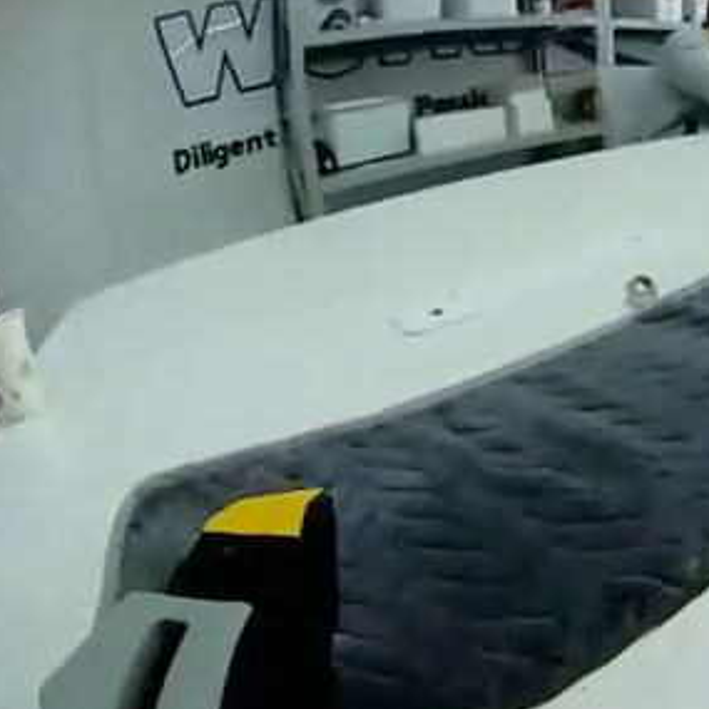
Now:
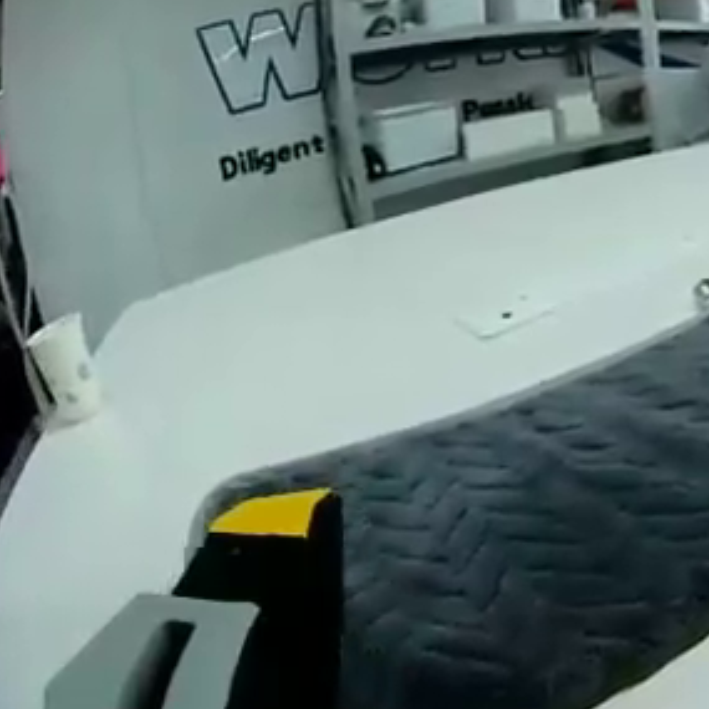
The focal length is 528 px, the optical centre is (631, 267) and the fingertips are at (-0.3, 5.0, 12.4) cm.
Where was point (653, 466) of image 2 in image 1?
[568, 471]
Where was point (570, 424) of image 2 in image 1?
[488, 425]
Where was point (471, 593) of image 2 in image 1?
[373, 603]
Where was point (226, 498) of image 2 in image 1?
[150, 495]
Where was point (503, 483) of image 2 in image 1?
[416, 487]
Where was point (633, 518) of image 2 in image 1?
[544, 527]
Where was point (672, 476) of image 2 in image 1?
[588, 482]
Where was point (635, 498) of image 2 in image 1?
[548, 505]
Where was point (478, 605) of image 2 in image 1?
[380, 616]
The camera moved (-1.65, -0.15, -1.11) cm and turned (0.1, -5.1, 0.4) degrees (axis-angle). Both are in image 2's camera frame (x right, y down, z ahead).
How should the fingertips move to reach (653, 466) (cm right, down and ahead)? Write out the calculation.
Match in image 1: (568, 471)
Lens distortion: too large to triangulate
Depth by eye: about 21.8 cm
Right of the camera: about 0.9 cm
Down from the camera: about 8.7 cm
From the fingertips = (right, down, depth) - fingertips = (0.9, 8.7, 21.8) - (-0.3, 5.0, 12.4) = (1.2, 3.7, 9.4) cm
Between the fingers? no
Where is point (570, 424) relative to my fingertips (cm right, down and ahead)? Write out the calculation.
Match in image 1: (488, 425)
Lens distortion: too large to triangulate
Depth by eye: about 25.5 cm
Right of the camera: about -3.0 cm
Down from the camera: about 7.8 cm
From the fingertips = (right, down, depth) - fingertips = (-3.0, 7.8, 25.5) - (-0.3, 5.0, 12.4) = (-2.7, 2.8, 13.1) cm
Between the fingers? no
